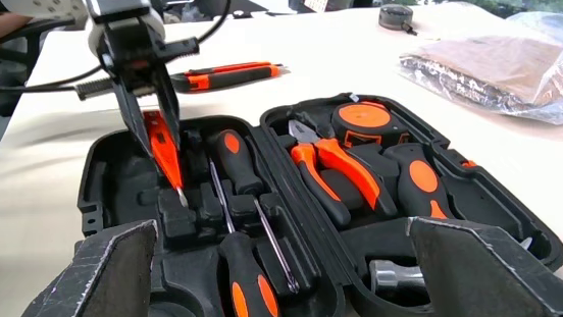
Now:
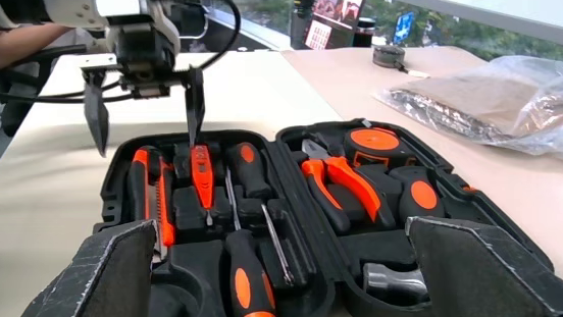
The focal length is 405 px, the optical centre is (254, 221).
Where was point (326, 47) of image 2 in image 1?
[327, 7]
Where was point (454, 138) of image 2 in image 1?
[470, 108]
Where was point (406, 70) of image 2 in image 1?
[415, 32]
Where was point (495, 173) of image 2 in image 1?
[512, 146]
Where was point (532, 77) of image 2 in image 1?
[554, 37]
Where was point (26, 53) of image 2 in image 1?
[10, 29]
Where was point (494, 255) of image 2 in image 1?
on the gripper
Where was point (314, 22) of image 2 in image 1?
out of view
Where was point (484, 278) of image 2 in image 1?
on the gripper
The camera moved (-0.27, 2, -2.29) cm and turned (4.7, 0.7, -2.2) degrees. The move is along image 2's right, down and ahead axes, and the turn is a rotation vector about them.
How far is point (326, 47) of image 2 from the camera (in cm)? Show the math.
Match in image 1: (327, 7)
Lens distortion: small
Without the rotation = (327, 7) rotated by (-4.7, -0.7, 2.2) degrees = (326, 51)
Disparity in y = 51 − 47 = 4 px, too small to triangulate
Depth by eye ≈ 114.2 cm
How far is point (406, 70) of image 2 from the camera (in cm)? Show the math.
Match in image 1: (415, 32)
Lens distortion: small
Without the rotation = (415, 32) rotated by (-4.7, -0.7, 2.2) degrees = (410, 78)
Disparity in y = 78 − 70 = 8 px, too small to triangulate
Depth by eye ≈ 72.7 cm
